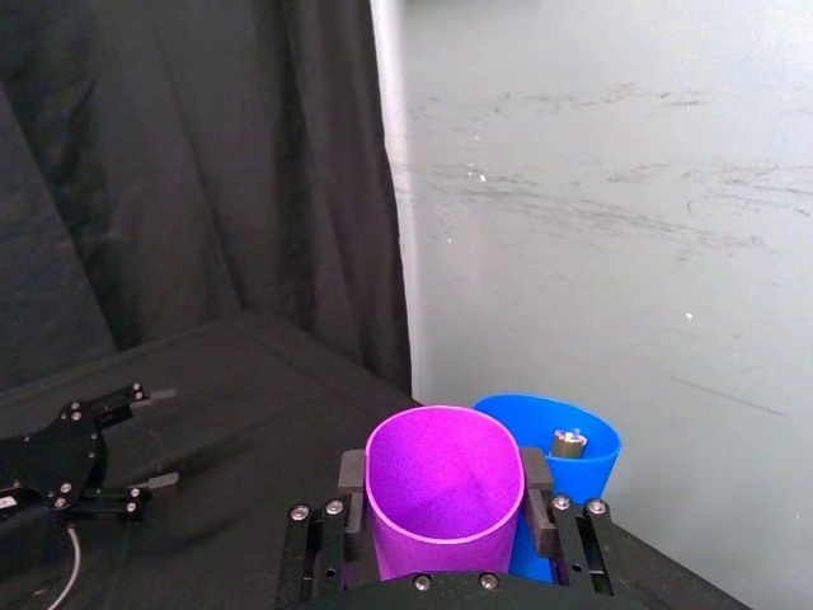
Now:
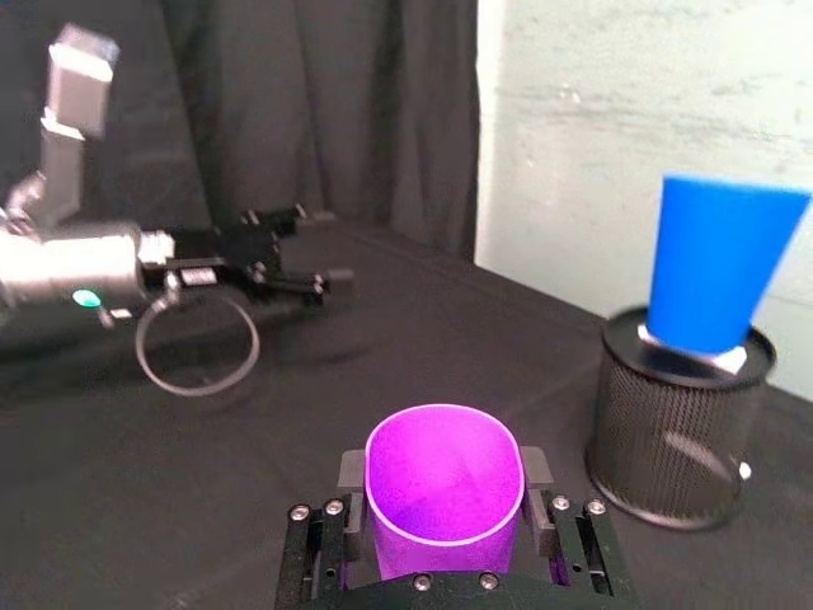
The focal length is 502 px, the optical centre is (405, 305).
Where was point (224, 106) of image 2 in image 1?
[113, 219]
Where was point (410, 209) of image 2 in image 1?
[334, 292]
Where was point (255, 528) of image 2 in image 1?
out of view
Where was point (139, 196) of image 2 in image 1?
[24, 324]
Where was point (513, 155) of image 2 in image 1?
[433, 231]
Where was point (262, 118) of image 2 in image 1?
[158, 226]
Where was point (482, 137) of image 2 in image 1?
[401, 214]
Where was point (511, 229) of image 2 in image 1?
[441, 303]
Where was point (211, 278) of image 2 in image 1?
[11, 502]
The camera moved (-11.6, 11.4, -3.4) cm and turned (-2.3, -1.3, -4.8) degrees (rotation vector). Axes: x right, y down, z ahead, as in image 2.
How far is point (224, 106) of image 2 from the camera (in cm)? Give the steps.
Same point in image 1: (113, 219)
Lens distortion: small
Corrected for the turn = (113, 219) rotated by (2.3, 1.3, 4.8) degrees = (135, 176)
Shift in x = 135 - 224 = -89 px
Pixels from centre = 135 - 405 = -270 px
Depth = (focal length * move right - pixels from centre * move ahead) / shift = (502 * (-11.6) - (-270) * (-3.4)) / (-89) = (-5823.2 - 918) / (-89) = -6741.2 / (-89) = 75.7 cm
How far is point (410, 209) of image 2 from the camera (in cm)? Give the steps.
Same point in image 1: (334, 292)
Lens distortion: small
Corrected for the turn = (334, 292) rotated by (2.3, 1.3, 4.8) degrees = (348, 266)
Shift in x = 348 - 410 = -62 px
Pixels from centre = 348 - 405 = -57 px
Depth = (focal length * move right - pixels from centre * move ahead) / shift = (502 * (-11.6) - (-57) * (-3.4)) / (-62) = (-5823.2 - 193.8) / (-62) = -6017 / (-62) = 97.0 cm
